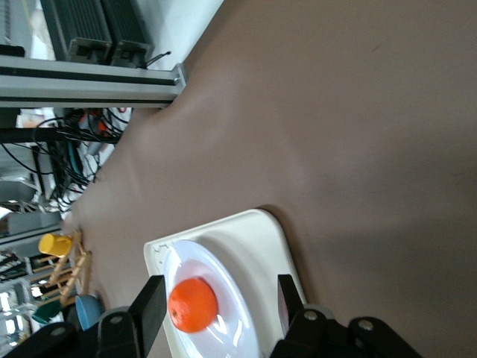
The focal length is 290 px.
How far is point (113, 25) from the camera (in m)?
0.426
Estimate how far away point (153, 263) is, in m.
0.583
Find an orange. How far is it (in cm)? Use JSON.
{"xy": [192, 309], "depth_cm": 40.4}
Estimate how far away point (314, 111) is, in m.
0.271
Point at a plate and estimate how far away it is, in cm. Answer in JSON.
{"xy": [229, 337], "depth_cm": 42.8}
